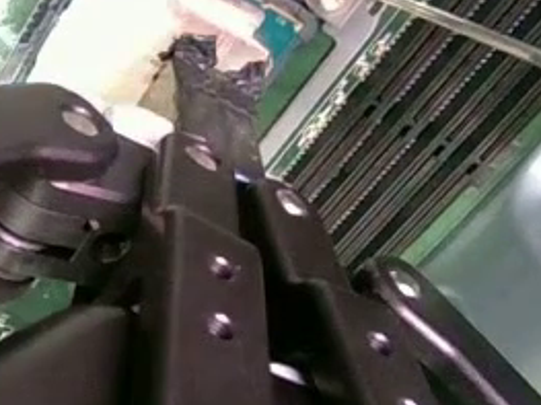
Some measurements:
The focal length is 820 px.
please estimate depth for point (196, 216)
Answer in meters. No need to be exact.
0.10
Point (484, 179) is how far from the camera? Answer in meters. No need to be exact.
0.20
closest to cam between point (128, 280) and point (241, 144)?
point (128, 280)
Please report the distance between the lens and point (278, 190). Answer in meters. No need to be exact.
0.13
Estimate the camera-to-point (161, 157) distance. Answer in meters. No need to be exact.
0.12
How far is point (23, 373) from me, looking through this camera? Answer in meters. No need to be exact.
0.07
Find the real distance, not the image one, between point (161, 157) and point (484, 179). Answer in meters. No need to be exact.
0.11
